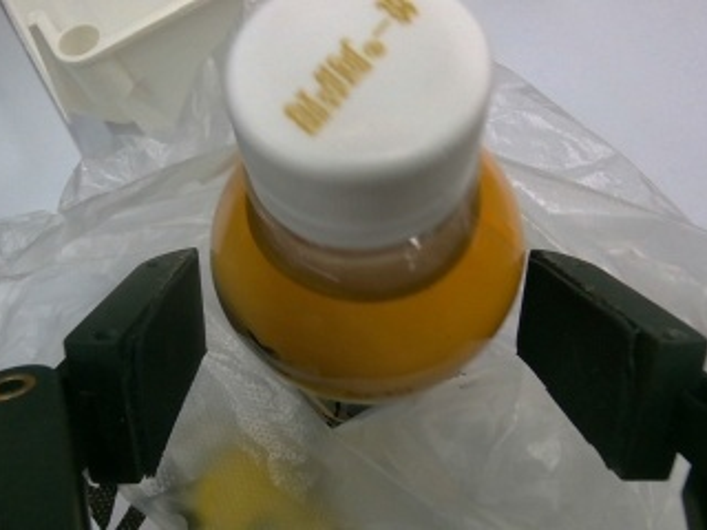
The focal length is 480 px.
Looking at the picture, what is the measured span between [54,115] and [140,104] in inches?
3.85

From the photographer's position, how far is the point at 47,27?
6.86 inches

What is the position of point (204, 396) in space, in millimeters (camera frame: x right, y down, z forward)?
(-41, 36, 131)

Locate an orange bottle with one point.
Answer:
(367, 274)

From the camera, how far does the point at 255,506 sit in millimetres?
132

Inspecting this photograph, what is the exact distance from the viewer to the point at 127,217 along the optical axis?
0.158m

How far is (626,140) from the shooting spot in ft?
0.776

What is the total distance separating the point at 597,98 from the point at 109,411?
262mm

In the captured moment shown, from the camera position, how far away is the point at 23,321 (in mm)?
152

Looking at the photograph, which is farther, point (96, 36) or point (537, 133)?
point (537, 133)

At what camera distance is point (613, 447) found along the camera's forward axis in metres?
0.078

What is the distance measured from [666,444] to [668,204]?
0.182 meters

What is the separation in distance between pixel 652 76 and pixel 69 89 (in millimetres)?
282

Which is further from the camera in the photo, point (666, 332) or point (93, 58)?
point (93, 58)

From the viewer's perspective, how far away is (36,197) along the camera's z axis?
0.241 m

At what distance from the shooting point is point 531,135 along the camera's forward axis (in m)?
0.235

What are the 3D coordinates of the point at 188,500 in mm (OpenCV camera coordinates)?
(-46, 65, 131)

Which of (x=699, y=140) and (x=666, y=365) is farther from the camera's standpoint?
(x=699, y=140)
